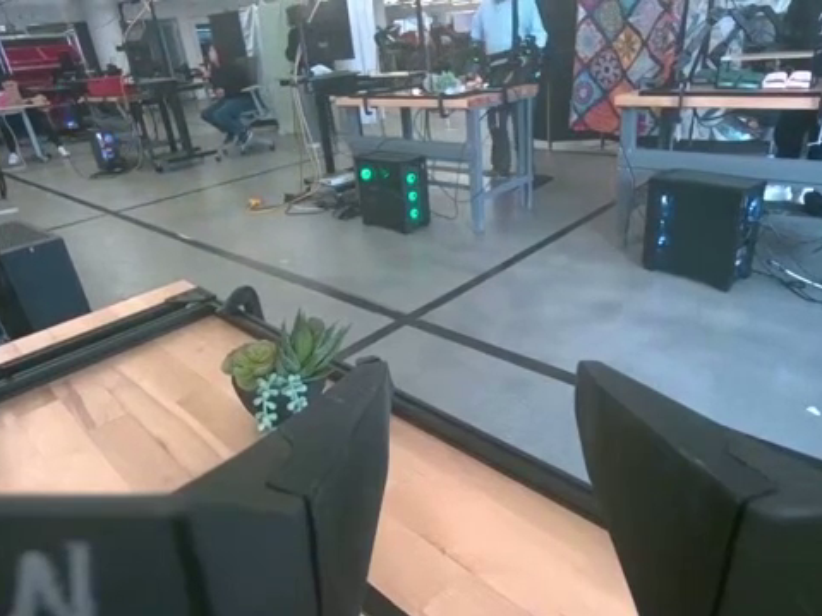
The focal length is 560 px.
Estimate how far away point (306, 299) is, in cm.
293.1
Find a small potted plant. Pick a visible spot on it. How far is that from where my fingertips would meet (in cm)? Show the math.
Where the fingertips would meet: pixel (484, 402), depth ≈ 10.9 cm
Small potted plant: pixel (280, 369), depth ≈ 57.7 cm
Forward = object depth − fingertip depth = 57.7 − 10.9 = 46.8 cm
Right of the fingertips ≈ -16.4 cm
Down from the fingertips ≈ 4.6 cm
Total distance = √(forward² + right² + down²) = √(46.8² + (-16.4)² + 4.6²) = 49.8 cm
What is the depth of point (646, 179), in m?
2.962
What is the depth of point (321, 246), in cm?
365.8
